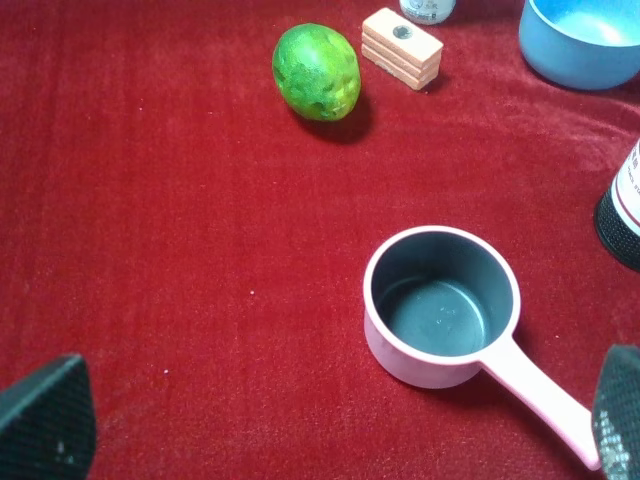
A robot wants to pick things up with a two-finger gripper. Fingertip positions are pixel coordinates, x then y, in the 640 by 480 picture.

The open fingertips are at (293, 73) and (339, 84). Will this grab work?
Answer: No

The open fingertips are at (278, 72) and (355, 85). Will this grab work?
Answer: No

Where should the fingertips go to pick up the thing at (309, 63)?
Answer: [[259, 80], [373, 81]]

